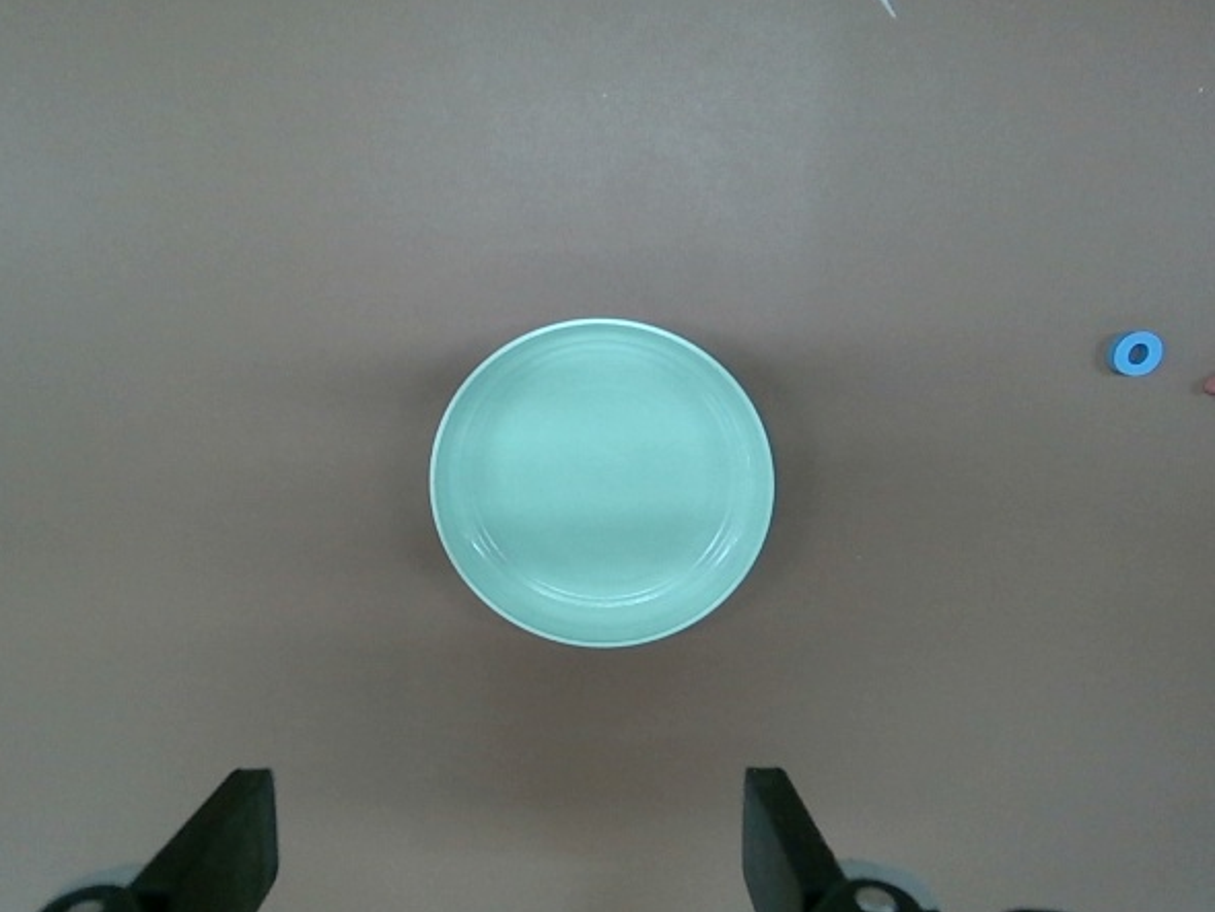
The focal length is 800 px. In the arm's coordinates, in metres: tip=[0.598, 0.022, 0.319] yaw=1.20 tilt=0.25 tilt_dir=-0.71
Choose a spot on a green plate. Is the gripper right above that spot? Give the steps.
Green plate: pixel (602, 482)
Where the gripper would land: (589, 415)
Offset right in the picture ≈ 0.007 m
Offset up in the picture ≈ -0.040 m
Picture right, in the arm's axes = (cos(yaw), sin(yaw)) = (cos(1.20), sin(1.20)) = (0.362, 0.932)
Picture up, in the arm's axes = (-sin(yaw), cos(yaw)) = (-0.932, 0.362)
Move = offset right · picture right + offset up · picture up = 0.007 · (0.362, 0.932) + (-0.040) · (-0.932, 0.362) = (0.040, -0.008) m
Goal = tip + move = (0.598, 0.022) + (0.040, -0.008) = (0.638, 0.014) m
Length of the move = √(0.040² + (-0.008)²) = 0.041 m
Lined up (within 0.02 m)? 0.041 ≥ 0.02, so no
